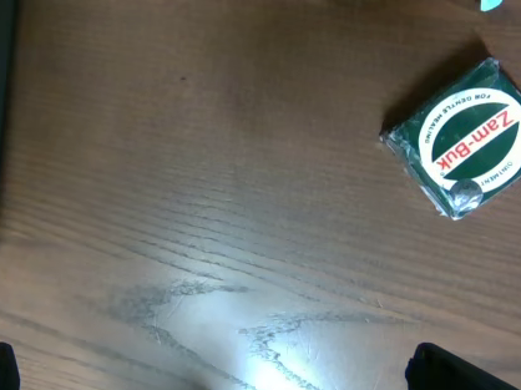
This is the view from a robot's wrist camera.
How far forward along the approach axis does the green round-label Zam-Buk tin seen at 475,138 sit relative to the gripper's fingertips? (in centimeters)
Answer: 14.2 cm
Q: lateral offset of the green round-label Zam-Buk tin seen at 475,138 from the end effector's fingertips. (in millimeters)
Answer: right by 143 mm
